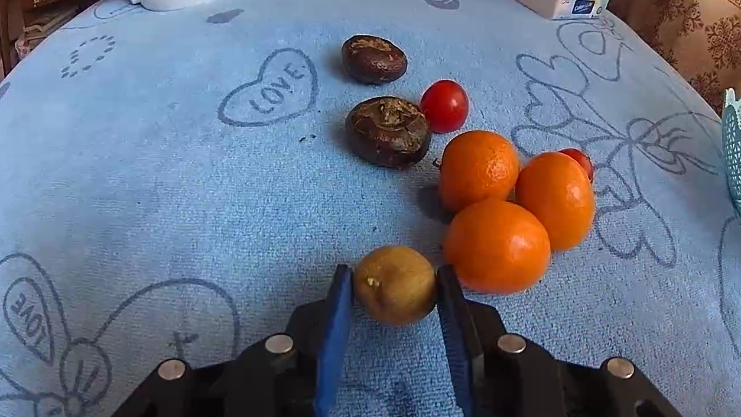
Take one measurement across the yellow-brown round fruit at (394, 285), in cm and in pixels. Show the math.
True span ≈ 2.6 cm
Opposite edges: (394, 246), (394, 325)
Apparent span = 325 - 246 = 79 px
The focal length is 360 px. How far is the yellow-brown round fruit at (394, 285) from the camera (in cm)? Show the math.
Depth = focal length * true span / apparent span = 360 * 2.6 / 79 = 11.8 cm
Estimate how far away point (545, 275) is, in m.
0.15
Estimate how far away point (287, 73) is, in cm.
22.2
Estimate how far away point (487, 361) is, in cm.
7.5
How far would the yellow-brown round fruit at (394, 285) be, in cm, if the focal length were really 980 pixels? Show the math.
Depth = focal length * true span / apparent span = 980 * 2.6 / 79 = 32.3 cm
